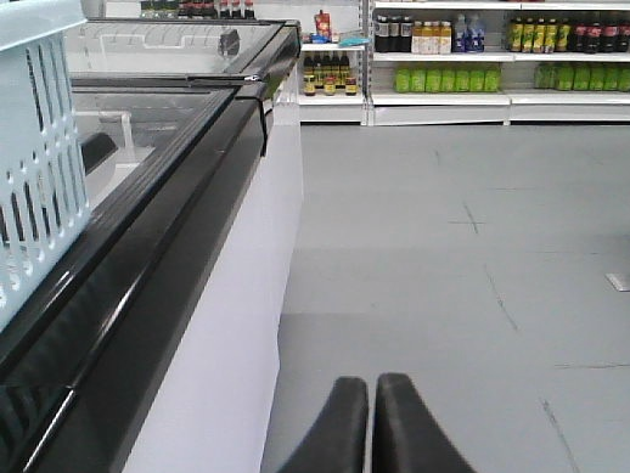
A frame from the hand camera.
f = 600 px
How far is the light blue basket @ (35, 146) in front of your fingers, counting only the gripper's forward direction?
24.1 cm
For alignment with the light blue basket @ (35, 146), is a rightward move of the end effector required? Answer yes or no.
No
